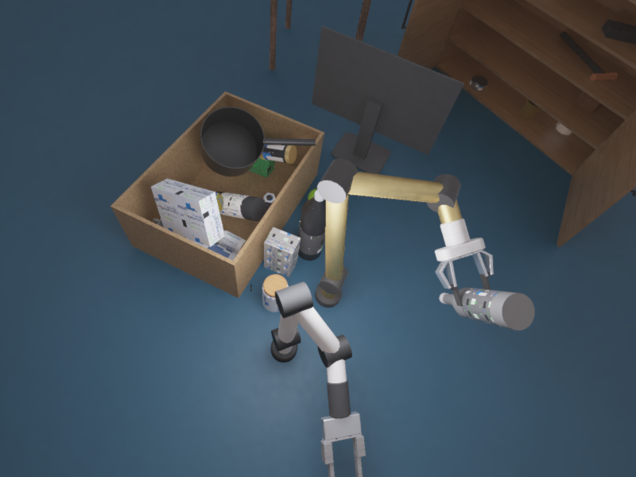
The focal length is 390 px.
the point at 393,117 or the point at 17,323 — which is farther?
the point at 393,117

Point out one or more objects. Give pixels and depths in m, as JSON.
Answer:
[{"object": "box", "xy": [281, 251], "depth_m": 1.165}, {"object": "bottle", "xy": [232, 242], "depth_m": 1.219}, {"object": "pot", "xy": [236, 141], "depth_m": 1.329}]

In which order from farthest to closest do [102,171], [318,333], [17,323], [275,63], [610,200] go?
[275,63] → [102,171] → [610,200] → [17,323] → [318,333]

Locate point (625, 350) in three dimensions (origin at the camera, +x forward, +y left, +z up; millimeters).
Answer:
(1290, -1028, -374)

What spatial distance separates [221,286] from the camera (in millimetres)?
1207

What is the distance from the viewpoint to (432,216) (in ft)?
4.907

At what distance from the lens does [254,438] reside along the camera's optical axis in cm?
102.0

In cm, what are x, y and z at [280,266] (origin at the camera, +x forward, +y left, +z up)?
(124.5, 12.2, -9.1)

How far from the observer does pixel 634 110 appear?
148.5cm

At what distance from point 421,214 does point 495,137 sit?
2.093 feet

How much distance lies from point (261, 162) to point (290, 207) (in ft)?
0.739

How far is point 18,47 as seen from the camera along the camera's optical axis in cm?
172.6

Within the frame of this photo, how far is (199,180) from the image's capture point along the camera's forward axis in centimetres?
144.7

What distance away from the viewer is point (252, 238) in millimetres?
1090

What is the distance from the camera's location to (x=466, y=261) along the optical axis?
1.404m

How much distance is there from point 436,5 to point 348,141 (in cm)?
66.6

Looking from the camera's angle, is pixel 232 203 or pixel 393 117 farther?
pixel 393 117

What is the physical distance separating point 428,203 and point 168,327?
0.822m
